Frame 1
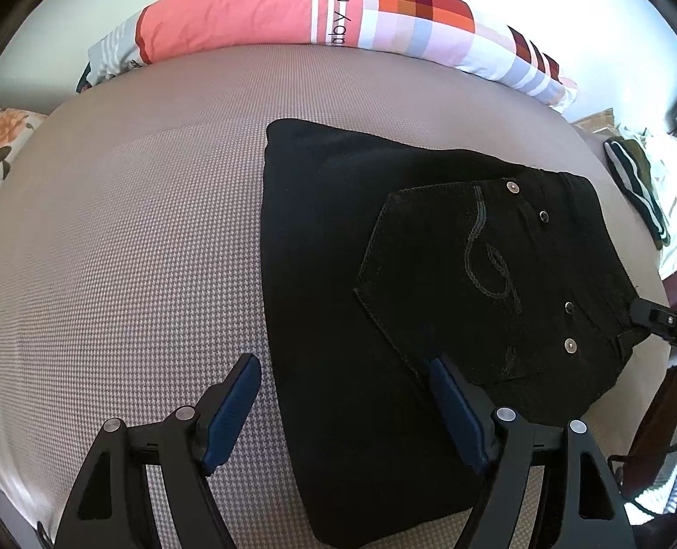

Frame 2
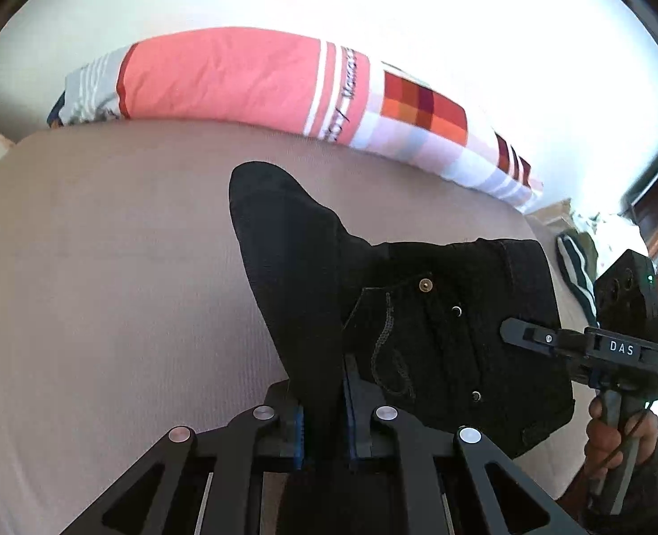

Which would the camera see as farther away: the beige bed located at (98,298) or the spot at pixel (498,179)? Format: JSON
{"value": "spot at pixel (498,179)"}
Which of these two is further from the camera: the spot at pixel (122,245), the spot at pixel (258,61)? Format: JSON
{"value": "spot at pixel (258,61)"}
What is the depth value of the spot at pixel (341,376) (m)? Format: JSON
{"value_m": 0.099}
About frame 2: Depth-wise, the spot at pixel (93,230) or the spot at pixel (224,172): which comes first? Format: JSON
{"value": "spot at pixel (93,230)"}
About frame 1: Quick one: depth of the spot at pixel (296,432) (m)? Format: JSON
{"value_m": 0.101}
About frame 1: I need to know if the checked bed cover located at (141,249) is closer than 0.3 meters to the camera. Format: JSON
{"value": true}
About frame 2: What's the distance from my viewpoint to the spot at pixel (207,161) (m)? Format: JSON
{"value_m": 0.287}
